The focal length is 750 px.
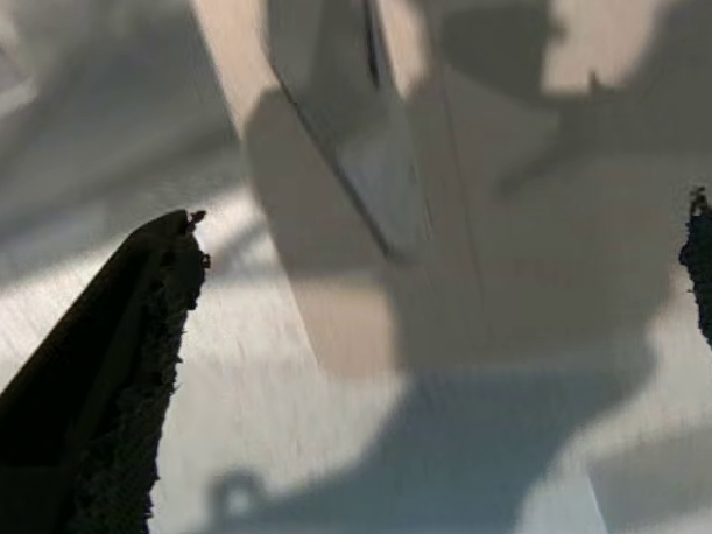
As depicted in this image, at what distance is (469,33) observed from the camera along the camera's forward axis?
220mm

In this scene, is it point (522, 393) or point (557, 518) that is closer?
point (522, 393)

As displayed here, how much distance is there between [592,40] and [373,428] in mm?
174

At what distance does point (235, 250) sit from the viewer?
25.8 cm

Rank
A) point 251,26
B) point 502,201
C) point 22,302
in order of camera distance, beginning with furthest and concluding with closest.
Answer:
point 22,302, point 502,201, point 251,26

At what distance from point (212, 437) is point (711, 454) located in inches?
7.80

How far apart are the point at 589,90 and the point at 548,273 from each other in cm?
6.8

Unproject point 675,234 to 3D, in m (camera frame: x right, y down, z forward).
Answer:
(0.109, -0.011, 0.256)

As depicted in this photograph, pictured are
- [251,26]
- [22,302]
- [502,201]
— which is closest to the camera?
[251,26]

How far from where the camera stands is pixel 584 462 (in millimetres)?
323

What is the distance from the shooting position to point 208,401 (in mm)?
296

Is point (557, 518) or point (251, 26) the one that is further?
point (557, 518)

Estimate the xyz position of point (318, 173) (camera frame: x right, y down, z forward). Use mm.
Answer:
(-12, -29, 239)

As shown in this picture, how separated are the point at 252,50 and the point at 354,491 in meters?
0.203

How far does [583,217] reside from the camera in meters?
0.254

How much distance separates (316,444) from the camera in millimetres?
317

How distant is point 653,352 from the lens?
0.945ft

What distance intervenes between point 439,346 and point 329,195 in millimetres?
78

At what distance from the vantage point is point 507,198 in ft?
0.821

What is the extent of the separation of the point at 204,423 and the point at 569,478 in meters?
0.159

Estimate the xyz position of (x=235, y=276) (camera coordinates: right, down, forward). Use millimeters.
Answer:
(-42, 4, 264)

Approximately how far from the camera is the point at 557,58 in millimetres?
223
